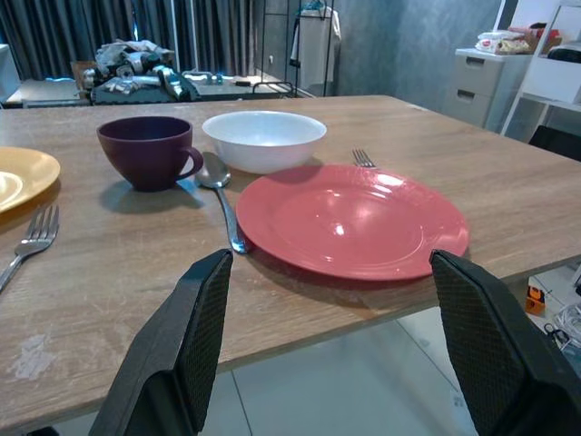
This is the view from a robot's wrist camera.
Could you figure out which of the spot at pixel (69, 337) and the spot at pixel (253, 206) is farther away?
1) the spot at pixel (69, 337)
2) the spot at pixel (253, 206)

2

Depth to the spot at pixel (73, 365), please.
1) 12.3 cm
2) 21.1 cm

2

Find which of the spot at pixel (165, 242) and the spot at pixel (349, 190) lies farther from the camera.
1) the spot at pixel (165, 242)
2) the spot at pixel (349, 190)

2

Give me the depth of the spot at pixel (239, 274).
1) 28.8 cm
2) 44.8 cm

1

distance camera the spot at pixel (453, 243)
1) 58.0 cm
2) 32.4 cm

2

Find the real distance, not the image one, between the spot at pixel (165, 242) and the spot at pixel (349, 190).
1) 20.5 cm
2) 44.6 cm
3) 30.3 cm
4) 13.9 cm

1

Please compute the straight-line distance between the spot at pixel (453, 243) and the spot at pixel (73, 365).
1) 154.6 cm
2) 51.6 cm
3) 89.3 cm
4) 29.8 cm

4

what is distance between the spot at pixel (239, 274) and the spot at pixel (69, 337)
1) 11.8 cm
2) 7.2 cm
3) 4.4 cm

1

